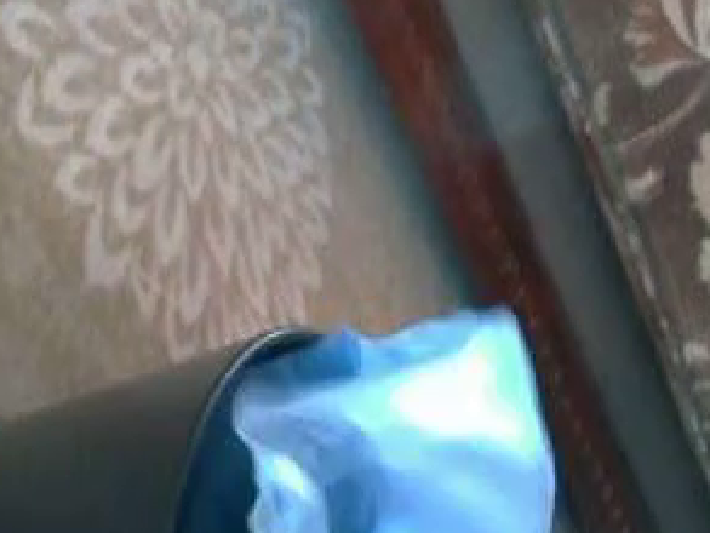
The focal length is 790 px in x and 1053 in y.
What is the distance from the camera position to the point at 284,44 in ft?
2.872

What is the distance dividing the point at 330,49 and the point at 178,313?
39.5 cm

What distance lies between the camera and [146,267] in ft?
2.090

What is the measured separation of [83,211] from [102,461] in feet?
1.024

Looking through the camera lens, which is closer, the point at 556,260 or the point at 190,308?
the point at 190,308

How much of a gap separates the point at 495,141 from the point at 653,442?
1.406 feet

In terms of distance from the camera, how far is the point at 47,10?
59.3 cm

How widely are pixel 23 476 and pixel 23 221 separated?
240 mm

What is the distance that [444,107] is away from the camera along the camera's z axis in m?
0.892

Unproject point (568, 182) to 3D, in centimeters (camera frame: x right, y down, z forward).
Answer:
(23.0, -6.7, 92.7)

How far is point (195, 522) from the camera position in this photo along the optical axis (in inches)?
11.07

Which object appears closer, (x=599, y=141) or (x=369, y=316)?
(x=599, y=141)

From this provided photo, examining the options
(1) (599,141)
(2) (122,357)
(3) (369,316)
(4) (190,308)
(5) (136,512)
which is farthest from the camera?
(3) (369,316)

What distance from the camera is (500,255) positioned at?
98.4 centimetres

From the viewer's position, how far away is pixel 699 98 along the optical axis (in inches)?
30.09

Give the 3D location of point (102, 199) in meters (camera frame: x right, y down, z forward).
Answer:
(-0.201, -0.040, 0.608)

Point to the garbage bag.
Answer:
[396, 456]

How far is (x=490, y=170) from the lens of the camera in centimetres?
93.2
